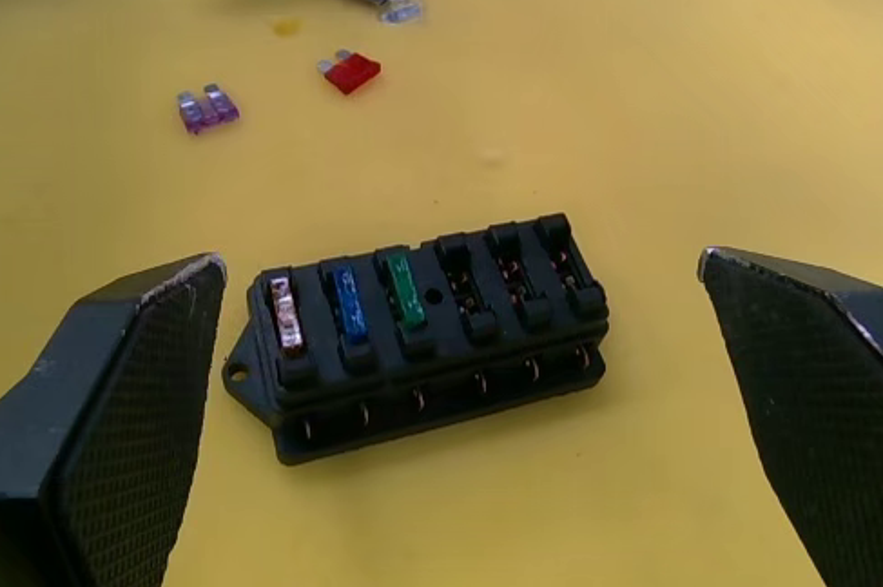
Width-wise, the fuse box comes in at 5.1 centimetres.
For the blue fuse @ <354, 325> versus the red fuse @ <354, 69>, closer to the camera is the blue fuse.
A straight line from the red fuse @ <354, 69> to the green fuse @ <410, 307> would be 11.8 centimetres long.
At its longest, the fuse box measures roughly 10.7 centimetres.
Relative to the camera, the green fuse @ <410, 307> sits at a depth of 18.9 centimetres.
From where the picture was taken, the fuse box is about 19.0 centimetres away.
